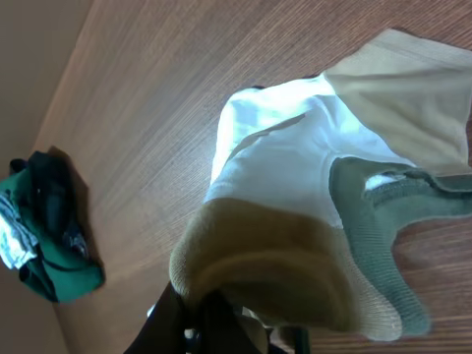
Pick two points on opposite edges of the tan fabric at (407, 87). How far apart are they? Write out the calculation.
True span ~ 7.2 cm
Opposite edges: (391, 149), (421, 40)
Span in pixels = sqrt((421 - 391)**2 + (149 - 40)**2) = 113 px
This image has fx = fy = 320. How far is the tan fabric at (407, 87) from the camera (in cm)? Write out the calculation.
Distance from the camera = focal length * true span / span in pixels = 320 * 7.2 / 113 = 20.4 cm
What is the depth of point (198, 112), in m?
0.357
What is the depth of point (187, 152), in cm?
38.1
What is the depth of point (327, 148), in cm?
21.3
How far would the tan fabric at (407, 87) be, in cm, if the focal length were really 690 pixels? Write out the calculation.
Distance from the camera = focal length * true span / span in pixels = 690 * 7.2 / 113 = 44.0 cm
